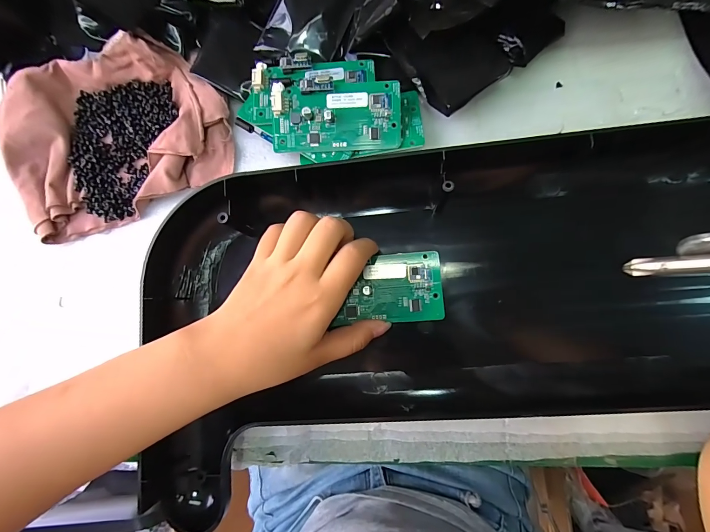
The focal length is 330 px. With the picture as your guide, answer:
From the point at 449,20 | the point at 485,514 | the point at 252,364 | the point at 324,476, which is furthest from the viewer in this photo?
the point at 324,476

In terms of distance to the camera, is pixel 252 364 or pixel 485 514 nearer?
pixel 252 364

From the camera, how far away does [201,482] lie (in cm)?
22.0

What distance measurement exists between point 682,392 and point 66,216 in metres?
0.444

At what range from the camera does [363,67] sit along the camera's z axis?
9.75 inches

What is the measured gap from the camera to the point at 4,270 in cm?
36.0

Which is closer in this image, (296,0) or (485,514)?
(296,0)

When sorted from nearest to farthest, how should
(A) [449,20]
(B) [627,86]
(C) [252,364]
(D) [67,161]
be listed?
(C) [252,364] < (A) [449,20] < (B) [627,86] < (D) [67,161]

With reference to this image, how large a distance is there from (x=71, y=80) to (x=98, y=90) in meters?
0.023

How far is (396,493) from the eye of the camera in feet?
1.168

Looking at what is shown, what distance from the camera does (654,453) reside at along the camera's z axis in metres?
0.212

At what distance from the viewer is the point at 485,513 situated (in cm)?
36.5

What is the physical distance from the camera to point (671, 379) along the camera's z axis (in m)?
0.191

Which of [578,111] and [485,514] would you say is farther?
[485,514]

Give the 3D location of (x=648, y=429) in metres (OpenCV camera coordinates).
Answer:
(0.191, 0.107, 0.213)

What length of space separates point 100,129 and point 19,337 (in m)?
0.267

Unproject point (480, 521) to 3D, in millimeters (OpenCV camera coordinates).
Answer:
(136, 277, 354)

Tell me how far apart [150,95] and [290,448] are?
298 mm

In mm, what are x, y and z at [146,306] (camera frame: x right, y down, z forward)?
(-135, 26, 212)

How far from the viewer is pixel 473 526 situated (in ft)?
1.138

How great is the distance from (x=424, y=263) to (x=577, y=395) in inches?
4.84

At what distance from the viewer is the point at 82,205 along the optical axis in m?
0.268

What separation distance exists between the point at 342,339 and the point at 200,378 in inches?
3.27
